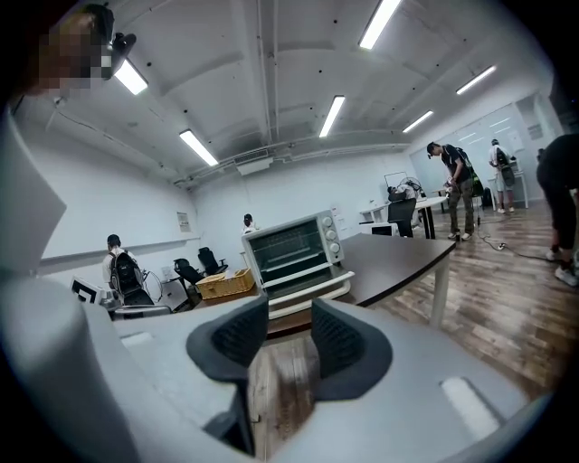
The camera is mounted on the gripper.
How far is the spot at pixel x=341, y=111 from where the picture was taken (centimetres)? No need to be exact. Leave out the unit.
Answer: 291
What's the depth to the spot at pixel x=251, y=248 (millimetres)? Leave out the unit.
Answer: 588
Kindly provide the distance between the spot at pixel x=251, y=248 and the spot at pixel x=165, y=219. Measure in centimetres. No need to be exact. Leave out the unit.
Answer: 335
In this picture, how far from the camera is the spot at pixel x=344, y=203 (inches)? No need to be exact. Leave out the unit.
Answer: 162
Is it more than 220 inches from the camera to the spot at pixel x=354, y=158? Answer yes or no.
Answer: no
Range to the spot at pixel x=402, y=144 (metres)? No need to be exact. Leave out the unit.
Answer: 3.71
